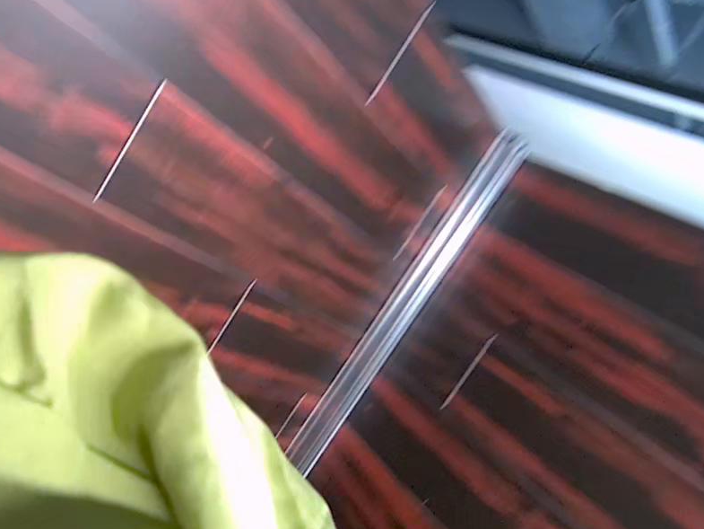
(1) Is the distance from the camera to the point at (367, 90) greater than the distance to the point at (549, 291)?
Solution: no
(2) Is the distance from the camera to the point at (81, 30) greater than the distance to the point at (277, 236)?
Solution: no
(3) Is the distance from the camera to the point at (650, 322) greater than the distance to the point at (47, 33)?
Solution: yes
